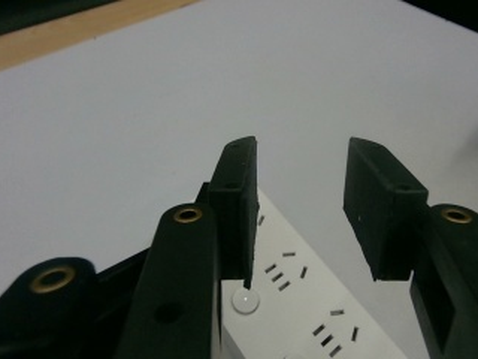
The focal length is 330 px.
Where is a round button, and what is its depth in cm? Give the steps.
Position in the image: (245, 299)
Endpoints: (232, 298), (258, 304)
Size in the image = sqrt((258 - 232)^2 + (304 - 298)^2) = 27 px
Actual size: about 1.4 cm
Distance from the camera = focal length * actual size / size in the image = 330 * 1.4 / 27 = 17.1 cm
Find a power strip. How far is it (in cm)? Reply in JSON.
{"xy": [296, 319], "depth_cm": 17.3}
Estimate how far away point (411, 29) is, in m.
0.457
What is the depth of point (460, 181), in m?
0.287
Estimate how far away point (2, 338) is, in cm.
4.8
